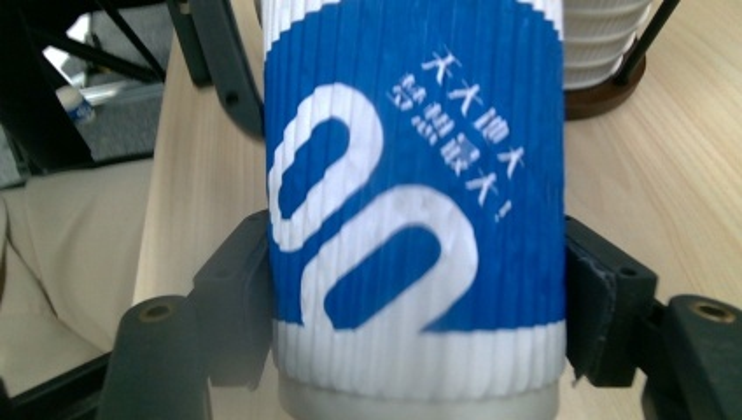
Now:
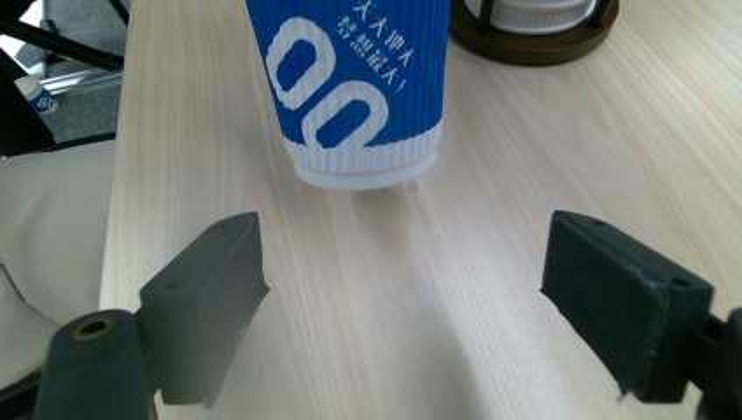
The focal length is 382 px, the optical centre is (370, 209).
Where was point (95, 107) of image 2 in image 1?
[129, 117]
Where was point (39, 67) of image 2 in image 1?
[80, 76]
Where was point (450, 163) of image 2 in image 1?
hidden
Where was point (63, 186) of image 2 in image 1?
[99, 206]
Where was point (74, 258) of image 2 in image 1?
[105, 277]
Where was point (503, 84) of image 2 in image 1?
hidden
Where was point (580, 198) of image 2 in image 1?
hidden
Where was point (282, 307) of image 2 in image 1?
hidden
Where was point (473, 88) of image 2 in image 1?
hidden
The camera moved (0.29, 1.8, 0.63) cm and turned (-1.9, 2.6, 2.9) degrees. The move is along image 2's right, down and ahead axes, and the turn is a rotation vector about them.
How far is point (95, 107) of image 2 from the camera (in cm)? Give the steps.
In image 1: (129, 117)
Lens distortion: small
With the camera's turn undone = (129, 117) rotated by (1.9, -2.6, -2.9) degrees = (97, 114)
Parallax in y = 114 - 107 = 7 px, too small to triangulate
Depth ≈ 116.0 cm
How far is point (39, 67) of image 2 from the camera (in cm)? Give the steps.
In image 1: (80, 76)
Lens distortion: small
With the camera's turn undone = (80, 76) rotated by (1.9, -2.6, -2.9) degrees = (41, 72)
Parallax in y = 72 - 67 = 5 px, too small to triangulate
Depth ≈ 121.7 cm
